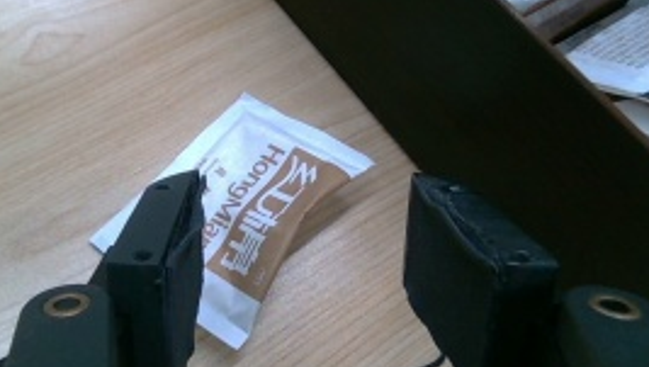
depth check: the surface at (132, 261) beyond the surface at (86, 246)? Return a boolean. Answer: False
How far is the surface at (86, 246) from the brown four-compartment tray near (477, 78) (millimeters)? No need to be exact. Answer in a sentence. Answer: The actual distance between the surface at (86, 246) and the brown four-compartment tray near (477, 78) is close to 111 mm.
Depth of the surface at (139, 193) from the viewer (millimeters)? No need to be exact. Answer in a sentence. Answer: The estimated depth of the surface at (139, 193) from the camera is 146 mm.
Give the depth of the brown four-compartment tray near (477, 78) relative to the camera. Use millimeters. No need to be exact. Answer in a sentence. Answer: From the viewpoint of this photo, the brown four-compartment tray near (477, 78) is 140 mm away.
